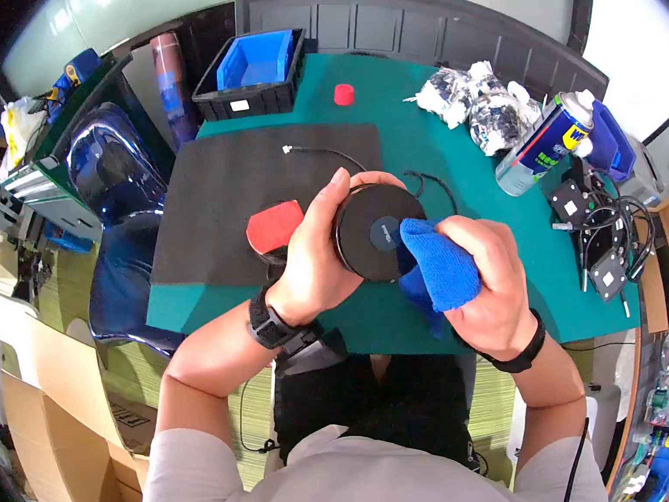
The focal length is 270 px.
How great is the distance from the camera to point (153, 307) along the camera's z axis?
0.30 m

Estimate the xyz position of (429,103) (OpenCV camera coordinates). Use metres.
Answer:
(0.156, -0.254, 0.384)

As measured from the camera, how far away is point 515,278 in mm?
149

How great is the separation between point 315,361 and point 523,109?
0.49 m

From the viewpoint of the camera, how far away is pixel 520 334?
18.7 cm

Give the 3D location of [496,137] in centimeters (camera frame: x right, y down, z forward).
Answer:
(25.2, -18.7, 33.9)

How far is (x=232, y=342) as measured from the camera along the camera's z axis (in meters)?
0.23

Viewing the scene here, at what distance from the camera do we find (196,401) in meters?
0.23

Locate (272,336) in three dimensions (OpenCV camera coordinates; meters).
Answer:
(-0.055, 0.074, 0.220)

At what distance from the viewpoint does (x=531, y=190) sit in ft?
1.21

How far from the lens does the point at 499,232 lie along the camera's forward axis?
155 millimetres

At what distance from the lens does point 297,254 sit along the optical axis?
19.5 centimetres

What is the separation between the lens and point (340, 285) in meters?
0.22
